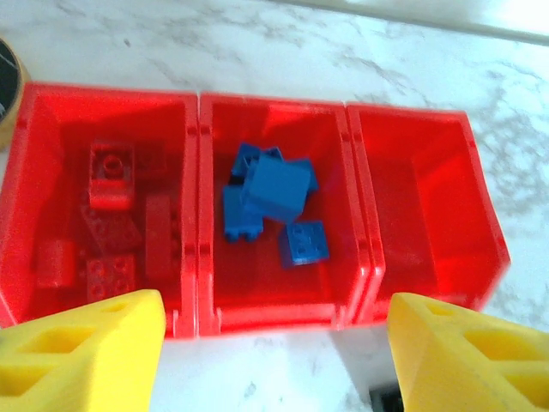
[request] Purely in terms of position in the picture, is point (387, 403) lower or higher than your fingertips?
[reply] In the picture, point (387, 403) appears lower than the fingertips.
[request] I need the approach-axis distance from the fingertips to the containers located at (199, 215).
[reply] The containers located at (199, 215): 125 millimetres.
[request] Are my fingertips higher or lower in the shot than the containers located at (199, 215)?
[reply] In the shot, the fingertips appear lower than the containers located at (199, 215).
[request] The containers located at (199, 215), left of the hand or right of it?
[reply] Left, judging by the image.
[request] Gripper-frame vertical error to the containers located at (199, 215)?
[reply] Move 45 millimetres down.
